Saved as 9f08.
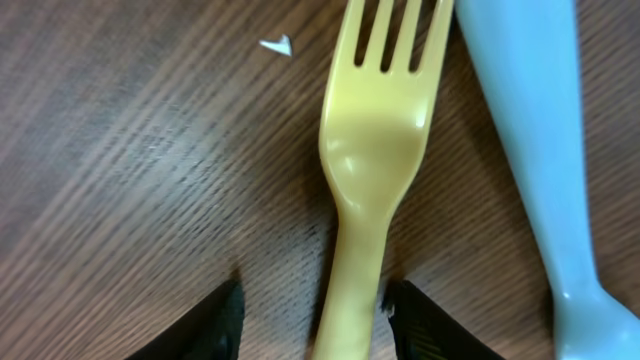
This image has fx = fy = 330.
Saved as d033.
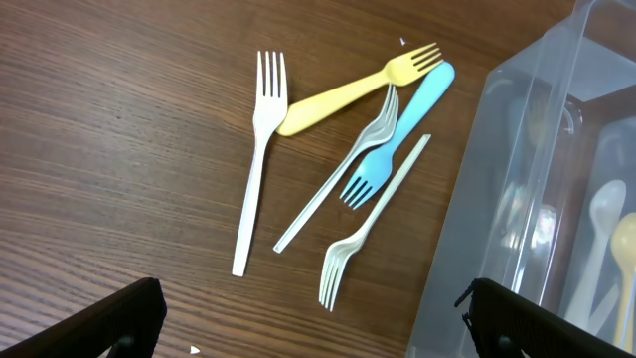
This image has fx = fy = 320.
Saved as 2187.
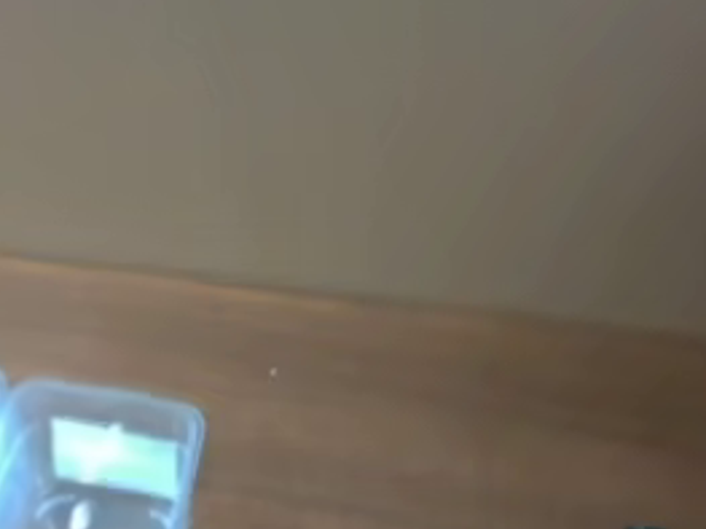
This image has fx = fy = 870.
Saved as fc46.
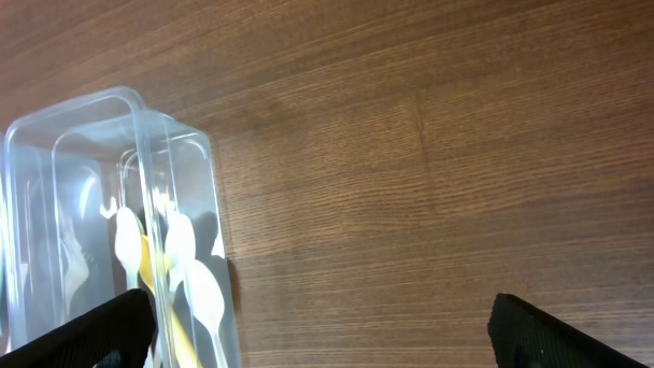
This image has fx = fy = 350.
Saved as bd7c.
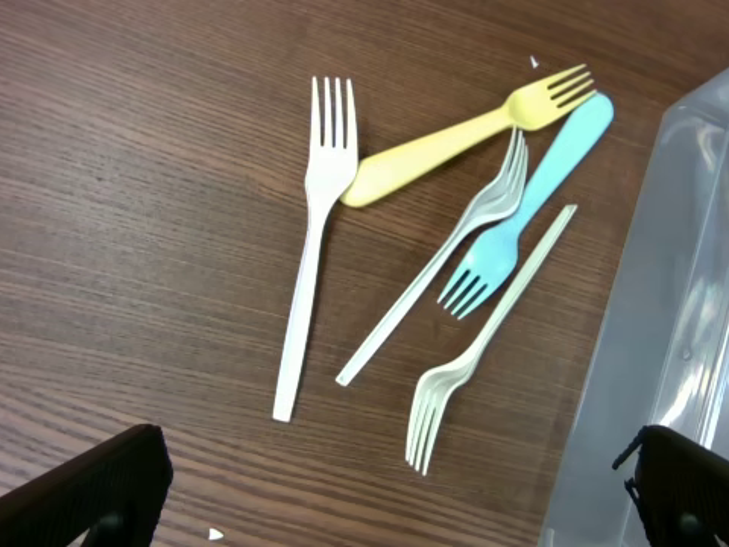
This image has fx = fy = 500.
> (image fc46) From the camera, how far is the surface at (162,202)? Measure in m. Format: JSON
{"estimate_m": 0.339}
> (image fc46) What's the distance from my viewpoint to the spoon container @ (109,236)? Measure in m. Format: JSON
{"estimate_m": 0.353}
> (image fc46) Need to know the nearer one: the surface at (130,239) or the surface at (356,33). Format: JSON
{"estimate": "surface at (356,33)"}
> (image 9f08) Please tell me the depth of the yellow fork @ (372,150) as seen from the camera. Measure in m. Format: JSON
{"estimate_m": 0.076}
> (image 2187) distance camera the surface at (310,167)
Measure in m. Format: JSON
{"estimate_m": 0.721}
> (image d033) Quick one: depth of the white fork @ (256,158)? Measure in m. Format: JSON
{"estimate_m": 0.250}
